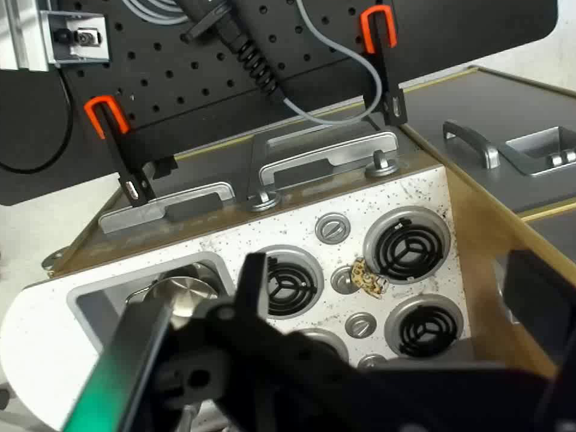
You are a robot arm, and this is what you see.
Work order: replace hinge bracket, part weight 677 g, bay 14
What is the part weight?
677 g
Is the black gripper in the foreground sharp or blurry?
Blurry
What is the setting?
It looks like a toy or model kitchen with a stovetop and sink.
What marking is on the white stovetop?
Dark speckles
In terms of depth, which comes first from the camera: the pot at <183, 294> or point <222, 49>?
Point <222, 49>
closer one? point <474, 200> / point <87, 113>
Point <87, 113>
